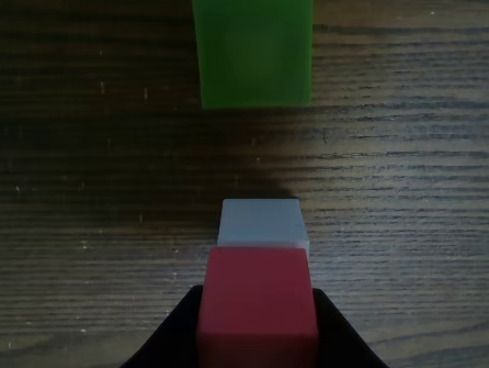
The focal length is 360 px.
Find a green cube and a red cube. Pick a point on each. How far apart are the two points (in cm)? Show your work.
Green cube: at (253, 18), depth ≈ 7.5 cm
Red cube: at (256, 327), depth ≈ 7.3 cm
Difference across the image ≈ 6.5 cm
Depth difference = 7.5 - 7.3 = 0.2 cm
Distance = √(difference across the image² + depth difference²) = √(6.5² + 0.2²) = 6.5 cm
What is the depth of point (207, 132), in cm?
11.3
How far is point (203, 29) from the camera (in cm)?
7.6
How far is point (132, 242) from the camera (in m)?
0.13
